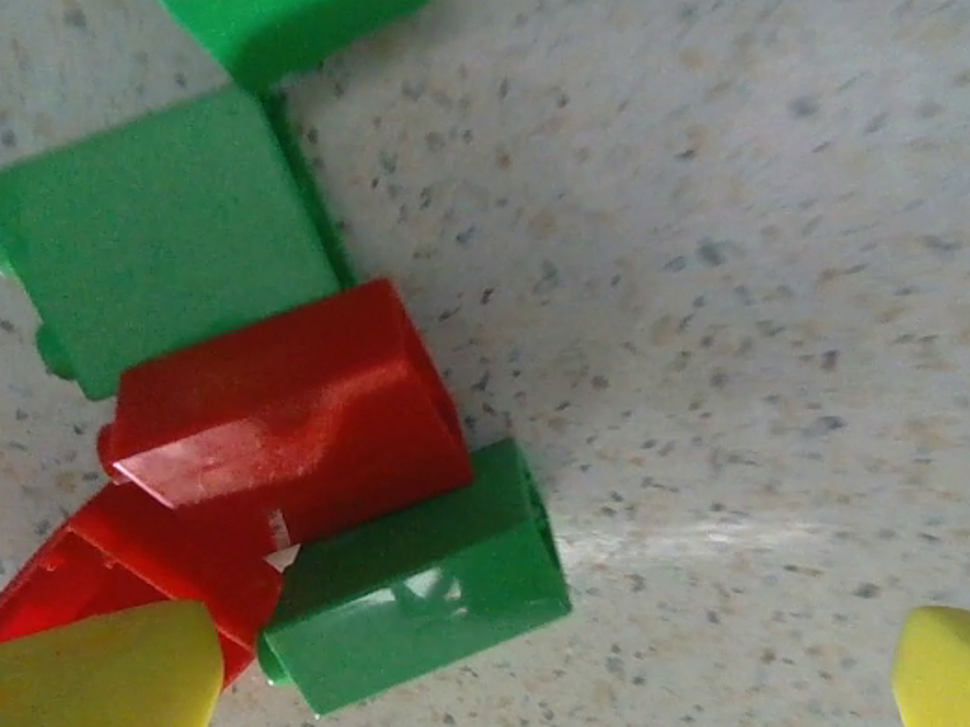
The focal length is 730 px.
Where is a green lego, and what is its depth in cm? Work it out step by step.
Pixel: (393, 599)
Opposite edges: (375, 521), (436, 667)
Size in pixels = √((436 - 375)² + (667 - 521)²) = 158 px
Physical size ≈ 2.2 cm
Depth = focal length × physical size / size in pixels = 730 × 2.2 / 158 = 10.2 cm
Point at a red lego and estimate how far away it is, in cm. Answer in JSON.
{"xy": [303, 424], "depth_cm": 9.1}
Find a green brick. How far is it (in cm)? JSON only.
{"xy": [274, 0], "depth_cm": 7.8}
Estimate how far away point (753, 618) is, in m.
0.14
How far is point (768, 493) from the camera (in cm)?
13.1
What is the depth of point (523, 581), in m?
0.10
